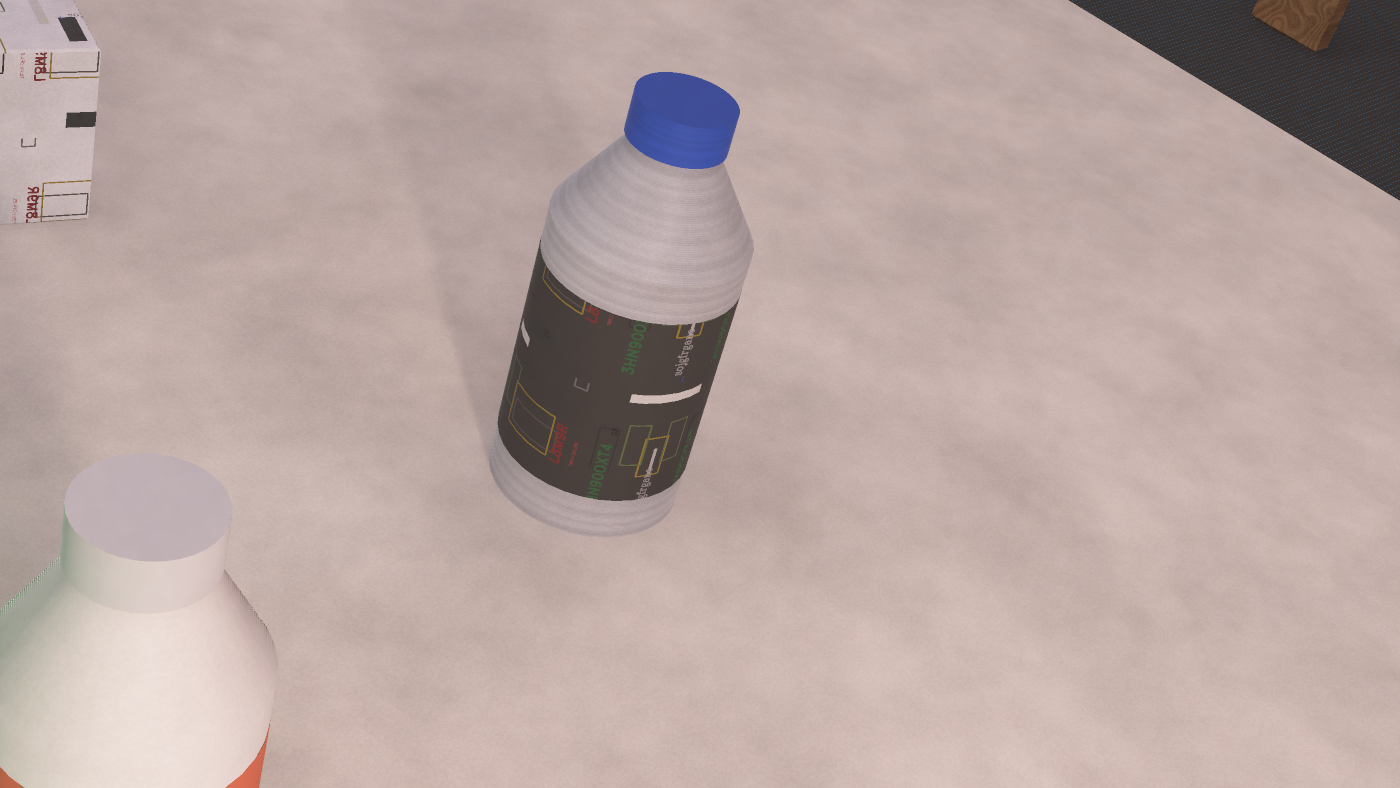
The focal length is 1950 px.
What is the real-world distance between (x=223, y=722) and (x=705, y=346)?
22.5 centimetres

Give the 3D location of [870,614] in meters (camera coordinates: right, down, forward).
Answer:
(0.052, 0.067, 0.597)

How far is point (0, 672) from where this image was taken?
0.367 meters

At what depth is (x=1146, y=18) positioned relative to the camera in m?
3.048

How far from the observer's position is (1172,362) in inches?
29.99

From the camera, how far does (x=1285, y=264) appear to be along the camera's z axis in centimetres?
85.2

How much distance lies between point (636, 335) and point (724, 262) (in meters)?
0.032

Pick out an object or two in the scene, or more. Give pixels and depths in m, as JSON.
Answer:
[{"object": "bottle", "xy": [626, 318], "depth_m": 0.546}]

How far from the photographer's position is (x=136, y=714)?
1.184ft

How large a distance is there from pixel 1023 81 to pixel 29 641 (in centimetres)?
66.6

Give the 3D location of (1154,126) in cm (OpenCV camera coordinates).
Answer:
(21.7, -12.8, 93.2)

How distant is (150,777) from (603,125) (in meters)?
0.474

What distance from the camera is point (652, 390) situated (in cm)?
56.2

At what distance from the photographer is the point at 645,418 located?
56.8 cm

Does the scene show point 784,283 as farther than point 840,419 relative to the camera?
Yes

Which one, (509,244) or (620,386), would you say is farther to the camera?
(509,244)

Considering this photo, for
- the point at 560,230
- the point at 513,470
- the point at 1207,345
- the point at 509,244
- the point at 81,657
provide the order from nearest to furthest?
the point at 81,657 < the point at 560,230 < the point at 513,470 < the point at 509,244 < the point at 1207,345

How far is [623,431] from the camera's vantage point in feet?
1.868
